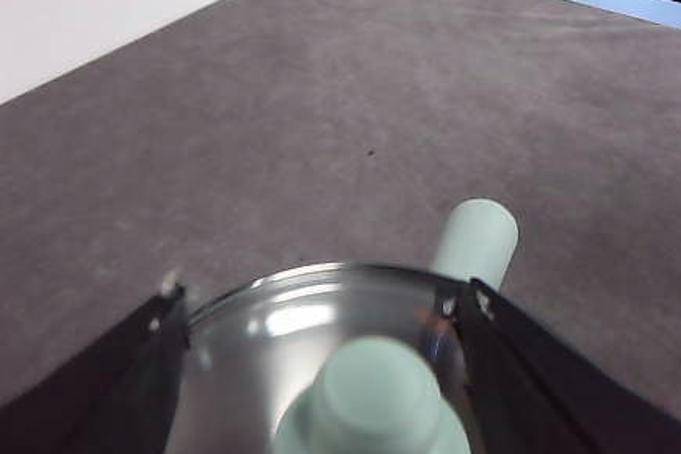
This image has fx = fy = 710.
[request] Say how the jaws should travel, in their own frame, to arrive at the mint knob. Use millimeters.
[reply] Right by 11 mm, down by 48 mm, forward by 11 mm
